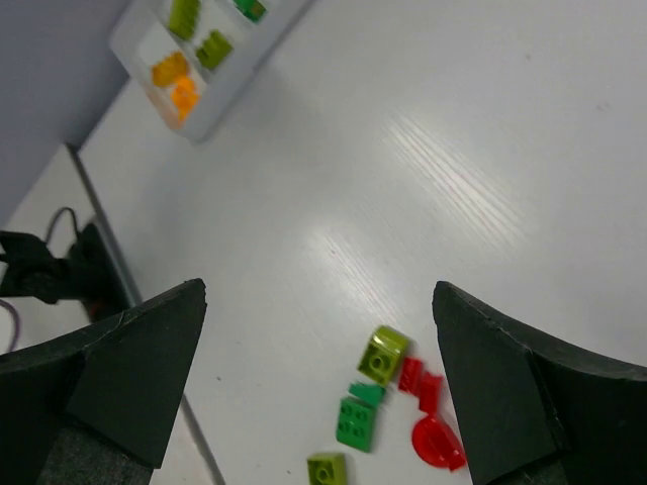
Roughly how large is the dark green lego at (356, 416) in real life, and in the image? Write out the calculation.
True size: about 4.5 cm
Edge pixels: (352, 446), (359, 400)
Size in pixels = sqrt((359 - 352)^2 + (446 - 400)^2) = 47 px
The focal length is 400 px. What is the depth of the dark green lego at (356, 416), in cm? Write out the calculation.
Depth = focal length * true size / size in pixels = 400 * 4.5 / 47 = 38.3 cm
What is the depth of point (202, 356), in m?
0.509
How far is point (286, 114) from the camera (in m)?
0.497
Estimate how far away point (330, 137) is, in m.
0.462
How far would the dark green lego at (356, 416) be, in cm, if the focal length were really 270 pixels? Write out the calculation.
Depth = focal length * true size / size in pixels = 270 * 4.5 / 47 = 25.9 cm
